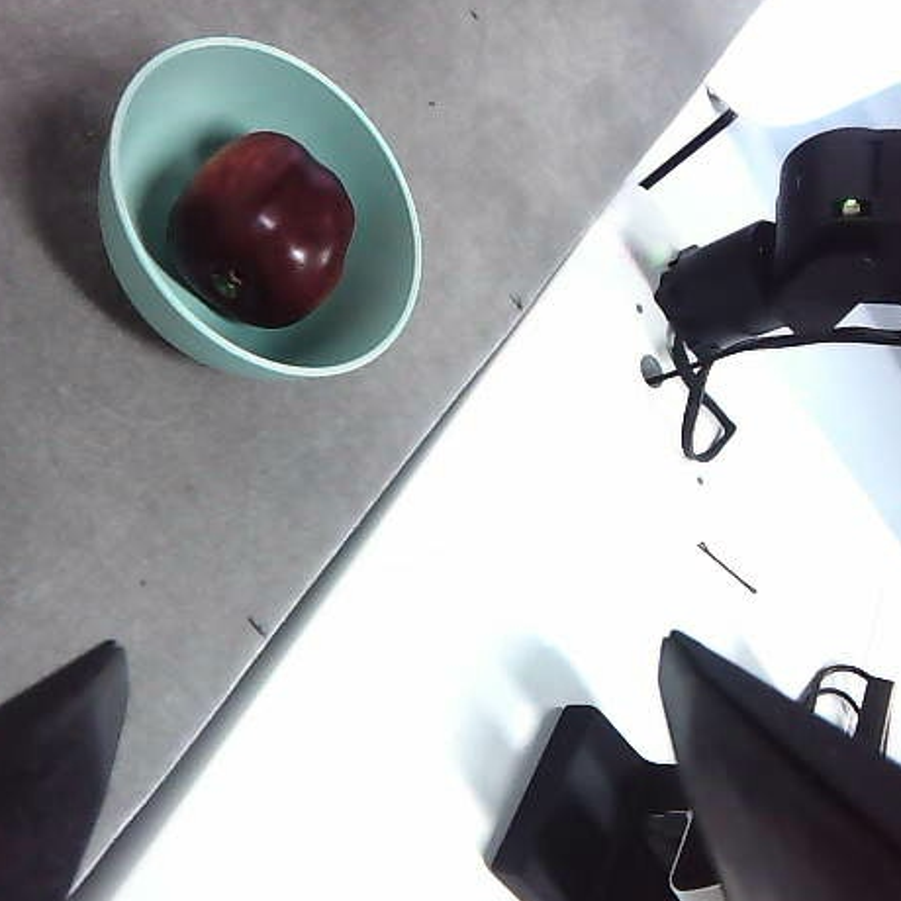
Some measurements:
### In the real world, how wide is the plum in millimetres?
Approximately 61 mm.

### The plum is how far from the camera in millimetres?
Approximately 306 mm.

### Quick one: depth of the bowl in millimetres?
Approximately 348 mm.

